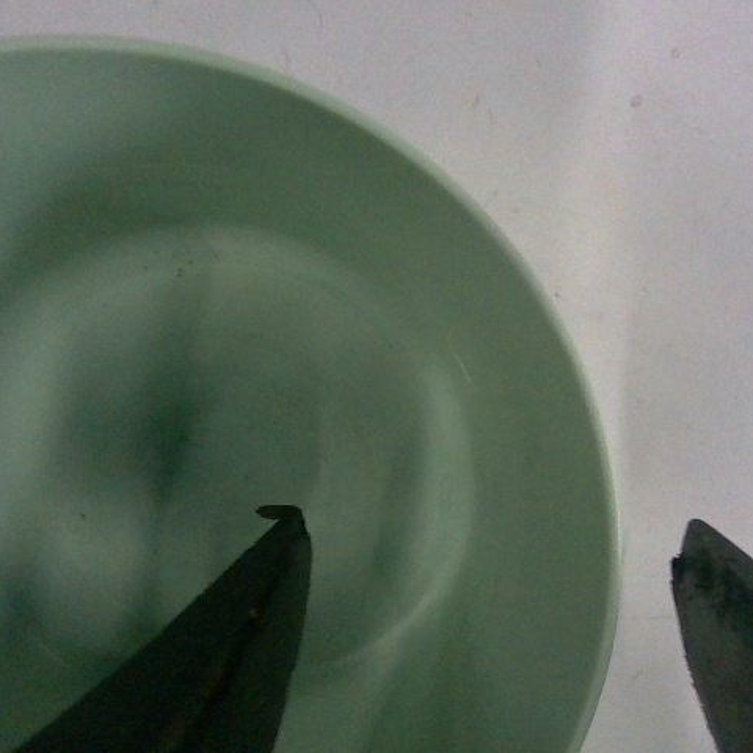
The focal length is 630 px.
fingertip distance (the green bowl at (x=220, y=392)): 2.3in.
